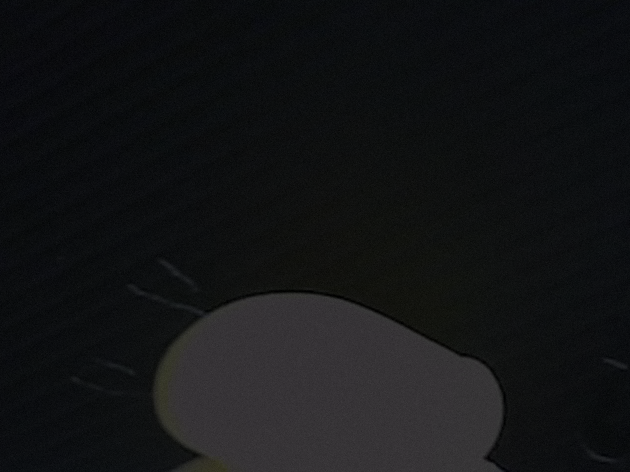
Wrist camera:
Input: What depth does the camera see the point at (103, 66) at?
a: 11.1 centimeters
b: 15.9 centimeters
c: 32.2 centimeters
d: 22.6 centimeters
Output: a
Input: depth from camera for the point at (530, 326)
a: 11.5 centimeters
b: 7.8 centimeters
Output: a
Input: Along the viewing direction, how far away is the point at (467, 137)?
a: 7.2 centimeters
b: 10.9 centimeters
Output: b
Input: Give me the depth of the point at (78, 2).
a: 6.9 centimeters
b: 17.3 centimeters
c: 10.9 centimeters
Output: c
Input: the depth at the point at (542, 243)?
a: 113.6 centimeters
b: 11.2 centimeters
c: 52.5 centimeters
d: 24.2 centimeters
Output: b
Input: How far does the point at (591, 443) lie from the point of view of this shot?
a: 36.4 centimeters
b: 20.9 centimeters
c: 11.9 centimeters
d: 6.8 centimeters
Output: c
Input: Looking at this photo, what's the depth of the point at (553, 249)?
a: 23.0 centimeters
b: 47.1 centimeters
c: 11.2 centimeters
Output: c
